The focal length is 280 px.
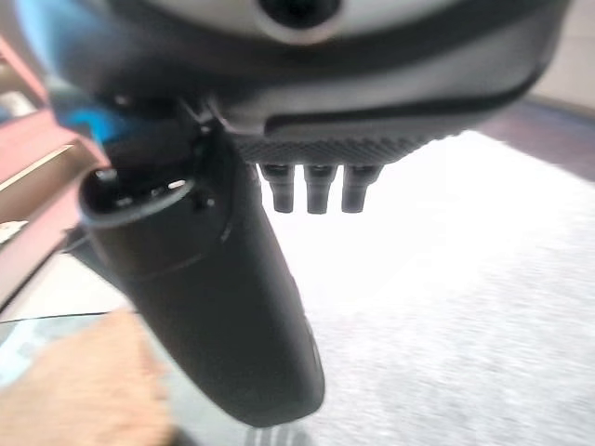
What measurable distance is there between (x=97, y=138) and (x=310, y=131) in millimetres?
39

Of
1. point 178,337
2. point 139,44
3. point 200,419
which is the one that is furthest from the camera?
point 200,419

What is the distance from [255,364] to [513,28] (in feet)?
0.305

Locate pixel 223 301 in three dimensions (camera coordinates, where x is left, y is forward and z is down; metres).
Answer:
(0.017, 0.067, 0.017)

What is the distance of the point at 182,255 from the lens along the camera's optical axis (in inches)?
2.24

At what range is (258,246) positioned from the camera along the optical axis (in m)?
0.066

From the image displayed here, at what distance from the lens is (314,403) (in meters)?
0.115

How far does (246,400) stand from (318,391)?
3.6cm

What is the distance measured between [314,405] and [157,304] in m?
0.086

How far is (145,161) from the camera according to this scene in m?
0.053

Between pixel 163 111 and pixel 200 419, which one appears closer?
pixel 163 111

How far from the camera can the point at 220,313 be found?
6.9 centimetres

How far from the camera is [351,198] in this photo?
6.70 inches

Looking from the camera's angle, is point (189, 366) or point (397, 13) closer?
point (397, 13)

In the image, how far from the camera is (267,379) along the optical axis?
90mm

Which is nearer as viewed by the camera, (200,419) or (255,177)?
(255,177)

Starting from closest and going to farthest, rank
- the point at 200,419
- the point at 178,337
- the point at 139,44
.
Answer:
the point at 139,44
the point at 178,337
the point at 200,419

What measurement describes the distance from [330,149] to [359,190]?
0.301 feet

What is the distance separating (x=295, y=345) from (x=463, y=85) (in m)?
0.080

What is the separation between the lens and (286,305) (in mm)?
81

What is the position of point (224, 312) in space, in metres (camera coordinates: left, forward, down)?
(0.018, 0.069, 0.020)

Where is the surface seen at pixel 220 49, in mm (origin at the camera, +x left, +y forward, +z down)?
(12, 43, -28)

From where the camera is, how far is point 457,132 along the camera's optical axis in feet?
0.197
